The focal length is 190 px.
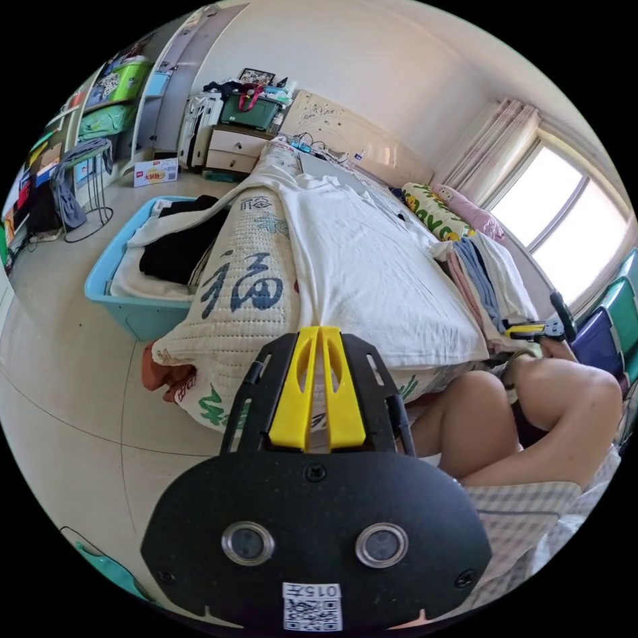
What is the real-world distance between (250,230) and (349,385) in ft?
0.793

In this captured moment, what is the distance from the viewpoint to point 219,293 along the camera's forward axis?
6.46 inches

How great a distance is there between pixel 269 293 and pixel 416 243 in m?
0.554

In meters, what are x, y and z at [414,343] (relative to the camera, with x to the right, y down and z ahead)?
(0.130, 0.033, 0.237)

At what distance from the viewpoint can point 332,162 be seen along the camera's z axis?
121.2 cm

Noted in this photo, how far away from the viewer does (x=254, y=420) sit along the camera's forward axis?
64mm

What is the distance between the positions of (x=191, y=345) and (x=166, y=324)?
1.004 feet

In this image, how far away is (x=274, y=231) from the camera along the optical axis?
245mm

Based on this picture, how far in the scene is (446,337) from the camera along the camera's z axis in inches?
11.19

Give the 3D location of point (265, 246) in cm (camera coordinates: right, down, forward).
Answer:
(-6.5, -8.8, 21.7)

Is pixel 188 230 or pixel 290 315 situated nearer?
pixel 290 315

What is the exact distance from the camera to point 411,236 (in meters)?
0.565

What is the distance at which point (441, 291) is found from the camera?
1.243 ft

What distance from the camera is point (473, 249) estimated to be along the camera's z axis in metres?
0.478

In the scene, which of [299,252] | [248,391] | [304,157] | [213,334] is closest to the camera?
[248,391]

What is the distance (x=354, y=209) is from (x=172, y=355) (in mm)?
498

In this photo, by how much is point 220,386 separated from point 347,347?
126 millimetres

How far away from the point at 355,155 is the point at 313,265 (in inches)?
69.89

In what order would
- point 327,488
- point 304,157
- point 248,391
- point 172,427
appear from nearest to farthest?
point 327,488 → point 248,391 → point 172,427 → point 304,157

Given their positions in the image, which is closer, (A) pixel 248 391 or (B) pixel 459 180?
(A) pixel 248 391

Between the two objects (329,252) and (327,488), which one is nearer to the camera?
(327,488)

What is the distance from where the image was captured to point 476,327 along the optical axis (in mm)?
366

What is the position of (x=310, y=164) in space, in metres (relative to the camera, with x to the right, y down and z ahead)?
(-0.040, -0.760, 0.749)
